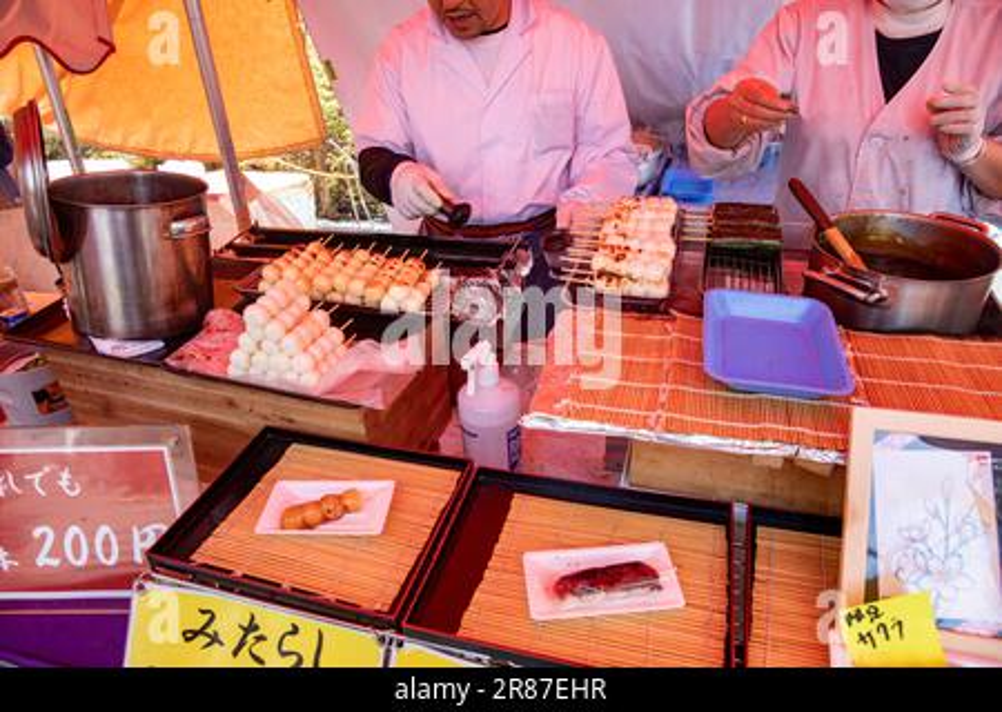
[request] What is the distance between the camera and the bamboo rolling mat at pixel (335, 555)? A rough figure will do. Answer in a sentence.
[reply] That's 1.3 m.
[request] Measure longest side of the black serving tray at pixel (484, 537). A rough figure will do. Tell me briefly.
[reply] 0.4 m end to end.
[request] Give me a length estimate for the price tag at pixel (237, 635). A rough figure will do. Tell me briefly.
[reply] Roughly 0.3 m at its longest.
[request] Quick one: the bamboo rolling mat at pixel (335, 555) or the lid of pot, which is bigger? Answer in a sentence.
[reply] I'd go with the bamboo rolling mat.
